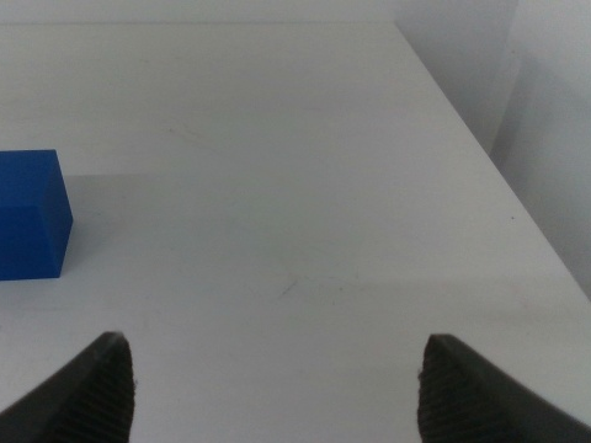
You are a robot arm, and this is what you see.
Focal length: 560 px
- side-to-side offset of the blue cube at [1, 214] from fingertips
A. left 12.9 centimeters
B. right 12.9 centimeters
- A
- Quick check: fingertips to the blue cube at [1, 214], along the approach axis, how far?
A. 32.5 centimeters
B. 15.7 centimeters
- B
